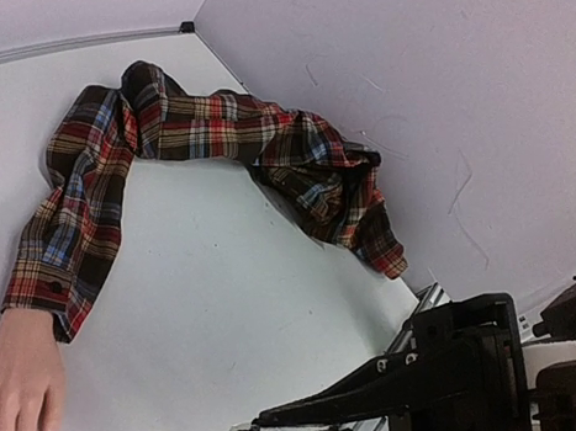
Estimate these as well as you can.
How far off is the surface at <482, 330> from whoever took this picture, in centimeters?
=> Roughly 14.5 cm from the viewpoint.
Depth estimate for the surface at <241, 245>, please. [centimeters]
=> Close to 58.5 cm.
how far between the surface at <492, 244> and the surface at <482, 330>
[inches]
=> Roughly 22.9 in.
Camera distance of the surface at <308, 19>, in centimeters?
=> Its depth is about 70.4 cm.
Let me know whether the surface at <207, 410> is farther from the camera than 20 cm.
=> yes
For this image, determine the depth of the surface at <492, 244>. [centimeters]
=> The depth is 65.8 cm.
